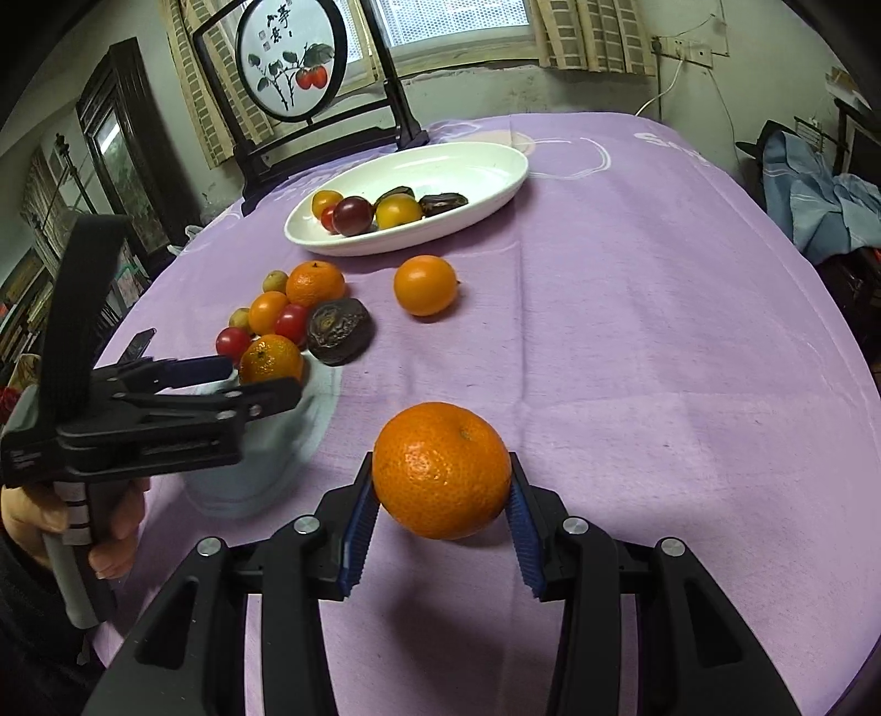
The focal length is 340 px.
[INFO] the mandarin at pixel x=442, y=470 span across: 42 millimeters
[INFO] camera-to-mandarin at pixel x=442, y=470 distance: 91 millimeters
